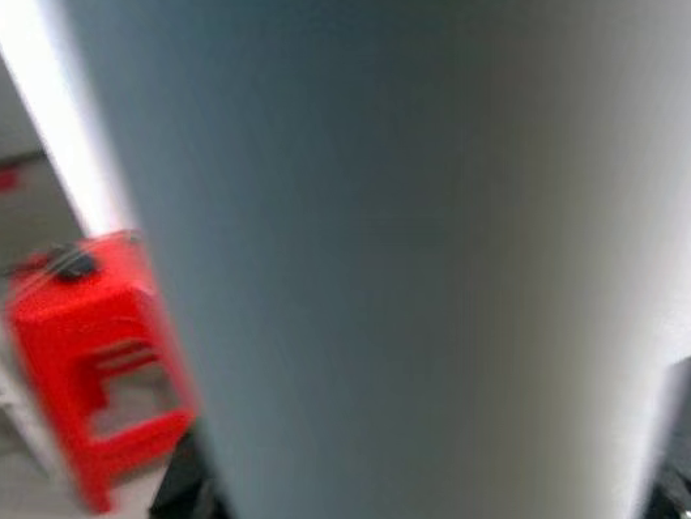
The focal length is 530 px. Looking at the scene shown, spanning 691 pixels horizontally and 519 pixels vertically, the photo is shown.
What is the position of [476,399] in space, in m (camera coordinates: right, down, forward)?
(0.012, 0.013, 0.047)

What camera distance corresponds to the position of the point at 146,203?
48mm

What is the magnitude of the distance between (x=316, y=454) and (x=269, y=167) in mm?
31

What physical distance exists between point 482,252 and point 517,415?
18 mm

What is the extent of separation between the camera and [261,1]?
36 mm

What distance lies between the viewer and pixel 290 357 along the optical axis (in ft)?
0.162

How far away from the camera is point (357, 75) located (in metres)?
0.037

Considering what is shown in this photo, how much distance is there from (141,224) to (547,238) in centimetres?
3.7

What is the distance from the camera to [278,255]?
44mm

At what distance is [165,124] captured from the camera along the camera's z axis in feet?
0.140

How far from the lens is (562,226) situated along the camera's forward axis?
4.0 centimetres

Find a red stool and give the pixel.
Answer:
[86, 348]

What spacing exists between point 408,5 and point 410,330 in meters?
0.025

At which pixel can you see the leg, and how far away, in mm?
[400,256], 42 mm

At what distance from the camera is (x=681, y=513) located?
0.060 m

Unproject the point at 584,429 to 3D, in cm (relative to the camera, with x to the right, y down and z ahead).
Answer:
(2.4, 1.7, 5.1)
